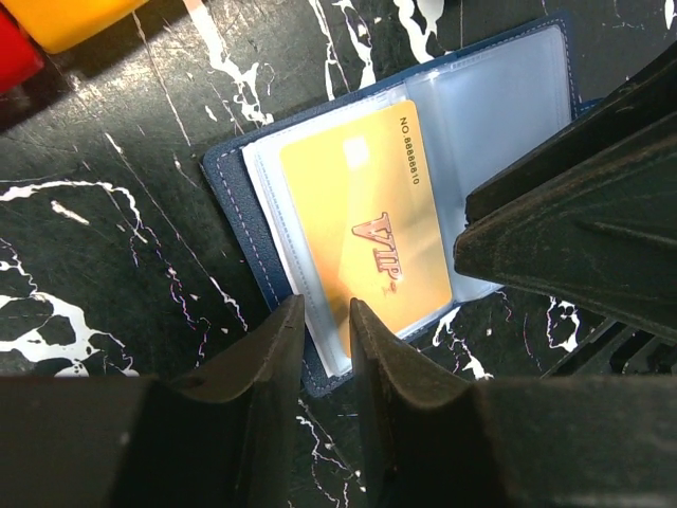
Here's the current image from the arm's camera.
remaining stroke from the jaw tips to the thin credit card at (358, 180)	3cm
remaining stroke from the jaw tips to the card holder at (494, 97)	7cm
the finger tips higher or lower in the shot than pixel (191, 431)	higher
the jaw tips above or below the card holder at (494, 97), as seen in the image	below
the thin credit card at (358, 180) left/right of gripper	right
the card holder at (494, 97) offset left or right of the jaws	right 6cm
